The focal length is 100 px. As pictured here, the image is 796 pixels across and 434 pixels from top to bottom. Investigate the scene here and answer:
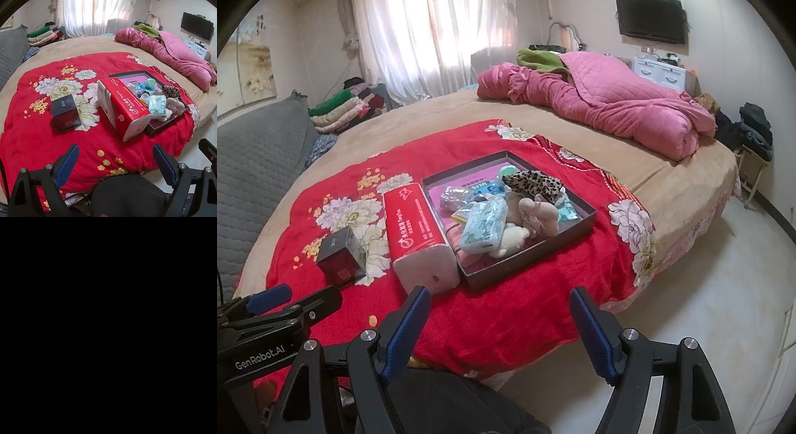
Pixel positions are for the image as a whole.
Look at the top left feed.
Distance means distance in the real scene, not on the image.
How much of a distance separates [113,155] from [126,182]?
81 millimetres

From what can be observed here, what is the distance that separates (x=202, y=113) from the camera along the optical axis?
1.234ft

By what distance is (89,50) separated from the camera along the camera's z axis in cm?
81.6

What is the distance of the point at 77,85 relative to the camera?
0.43m

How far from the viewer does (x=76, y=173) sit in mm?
204

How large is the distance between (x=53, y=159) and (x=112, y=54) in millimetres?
740

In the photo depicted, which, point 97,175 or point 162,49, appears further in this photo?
point 162,49

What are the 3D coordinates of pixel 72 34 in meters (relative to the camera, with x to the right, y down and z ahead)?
(-0.939, -1.882, 1.967)

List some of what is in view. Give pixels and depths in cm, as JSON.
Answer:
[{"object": "pale green tissue pack", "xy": [157, 103], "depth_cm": 27.8}, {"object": "plush toy", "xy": [174, 104], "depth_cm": 28.8}, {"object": "dark red cube box", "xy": [65, 111], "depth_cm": 25.7}, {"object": "pink quilt", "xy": [168, 52], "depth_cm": 71.6}, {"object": "red flowered blanket", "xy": [34, 133], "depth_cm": 26.4}, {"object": "leopard-print scrunchie", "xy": [171, 91], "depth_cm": 29.9}]

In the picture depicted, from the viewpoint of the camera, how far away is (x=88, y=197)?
7.92 inches

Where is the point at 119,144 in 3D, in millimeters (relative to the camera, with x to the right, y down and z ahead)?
(29, 93, 258)

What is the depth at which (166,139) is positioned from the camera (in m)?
0.27

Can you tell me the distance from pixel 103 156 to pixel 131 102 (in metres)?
0.15

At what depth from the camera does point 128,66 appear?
56.8 centimetres

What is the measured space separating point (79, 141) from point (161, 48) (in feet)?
3.29

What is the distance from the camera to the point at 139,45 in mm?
957

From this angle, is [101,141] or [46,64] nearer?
[101,141]

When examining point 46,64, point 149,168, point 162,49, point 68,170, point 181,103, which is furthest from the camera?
point 162,49
